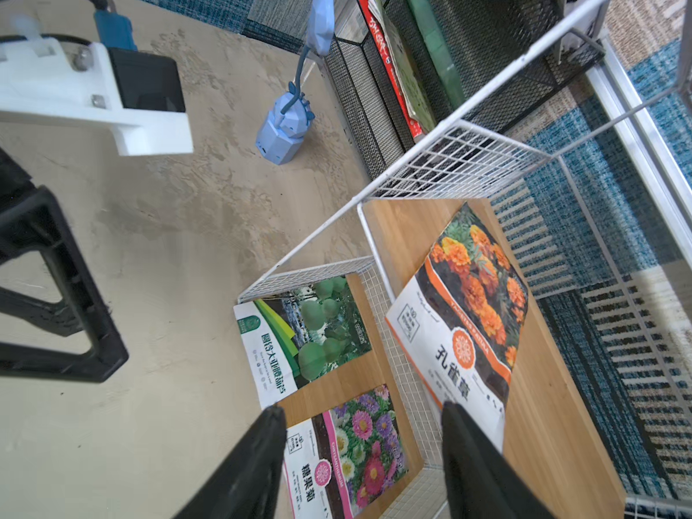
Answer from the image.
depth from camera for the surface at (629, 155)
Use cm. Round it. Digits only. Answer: 31
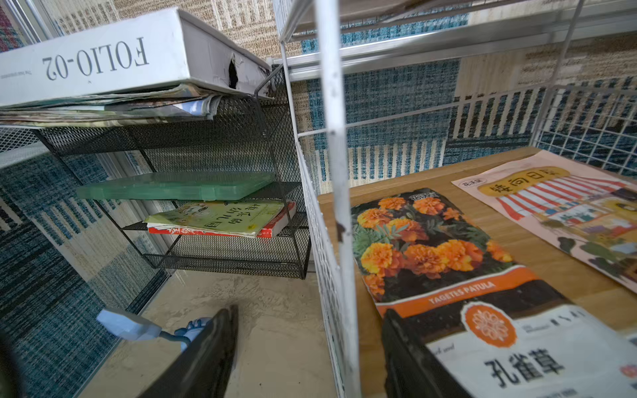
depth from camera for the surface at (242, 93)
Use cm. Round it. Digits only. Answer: 23
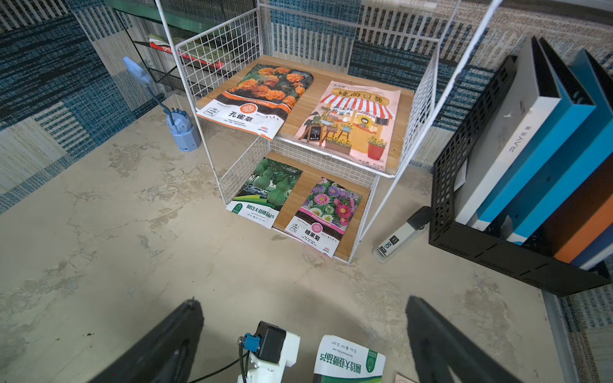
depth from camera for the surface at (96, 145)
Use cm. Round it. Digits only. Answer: 66
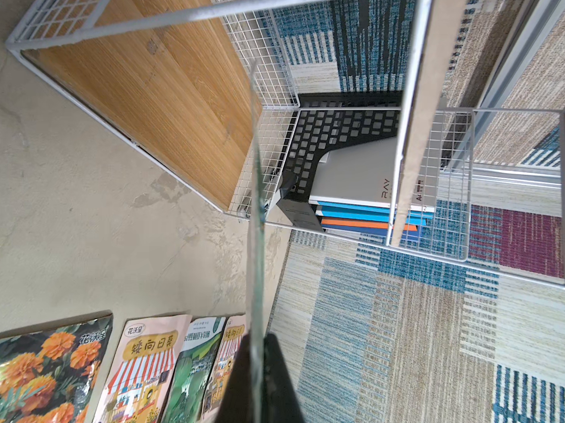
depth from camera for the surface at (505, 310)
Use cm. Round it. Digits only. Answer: 64
